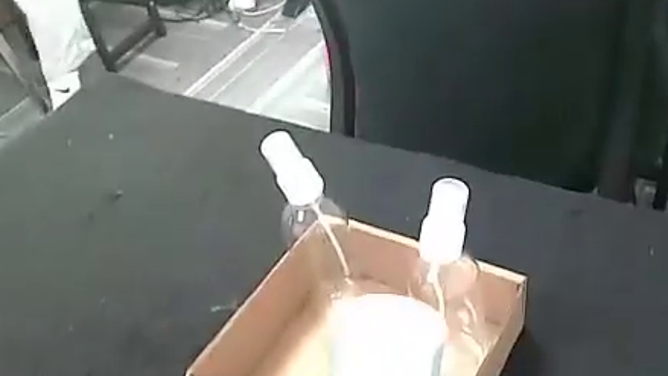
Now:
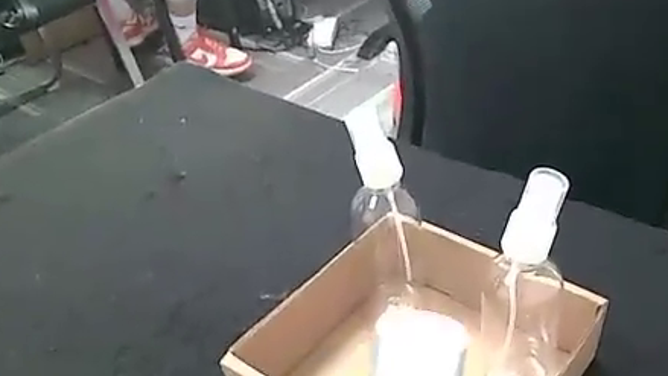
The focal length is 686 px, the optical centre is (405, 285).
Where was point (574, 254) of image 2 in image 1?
[496, 230]
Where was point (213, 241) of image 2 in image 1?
[159, 258]
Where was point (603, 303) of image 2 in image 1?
[522, 281]
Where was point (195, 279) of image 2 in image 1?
[147, 299]
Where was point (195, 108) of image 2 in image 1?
[121, 122]
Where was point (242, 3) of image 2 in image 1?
out of view
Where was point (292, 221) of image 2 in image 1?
[232, 228]
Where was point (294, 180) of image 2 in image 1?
[228, 186]
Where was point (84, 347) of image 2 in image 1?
out of view
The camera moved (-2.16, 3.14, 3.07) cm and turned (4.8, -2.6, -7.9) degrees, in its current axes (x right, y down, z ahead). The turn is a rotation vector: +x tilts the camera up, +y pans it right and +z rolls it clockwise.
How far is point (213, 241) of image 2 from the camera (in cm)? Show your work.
Match in image 1: (159, 258)
Lens distortion: small
With the camera's turn undone = (159, 258) rotated by (-4.8, 2.6, 7.9) degrees = (196, 284)
Disparity in y = 284 - 241 = 43 px
Pixels from centre = 284 - 285 = -1 px
Depth = (focal length · move down - pixels from centre · move ahead) / disparity = (686 · 3.14 - (-1) · 3.07) / 43 = (2154.04 - (-3.07)) / 43 = 2157.11 / 43 = 50.2 cm
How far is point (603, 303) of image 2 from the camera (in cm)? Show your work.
Match in image 1: (522, 281)
Lens distortion: small
With the camera's turn undone = (522, 281) rotated by (-4.8, 2.6, 7.9) degrees = (550, 357)
Disparity in y = 357 - 303 = 54 px
Pixels from centre = 357 - 285 = 72 px
Depth = (focal length · move down - pixels from centre · move ahead) / disparity = (686 · 3.14 - 72 · 3.07) / 54 = (2154.04 - 221.04) / 54 = 1933 / 54 = 35.8 cm
